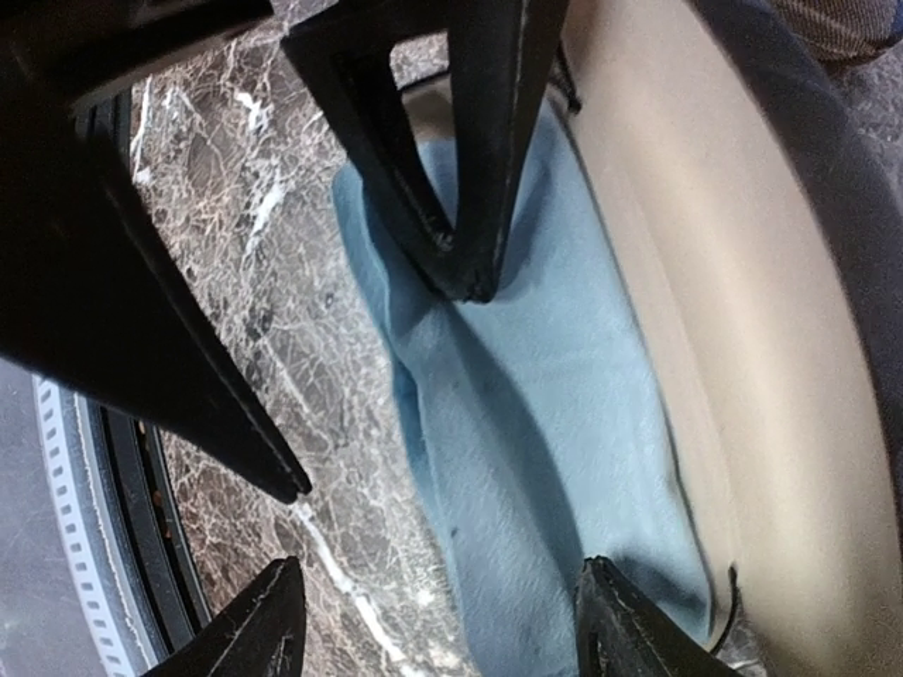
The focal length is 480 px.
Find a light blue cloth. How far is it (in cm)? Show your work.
Location: (534, 423)
Endpoints: (405, 438), (650, 366)
Size in pixels = sqrt((650 - 405)^2 + (438 - 366)^2) = 255 px
Actual size ≈ 6.2 cm
Distance from the camera = focal length * actual size / size in pixels = 480 * 6.2 / 255 = 11.7 cm
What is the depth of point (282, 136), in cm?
15.8
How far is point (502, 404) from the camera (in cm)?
11.1
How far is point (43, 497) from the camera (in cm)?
21.3
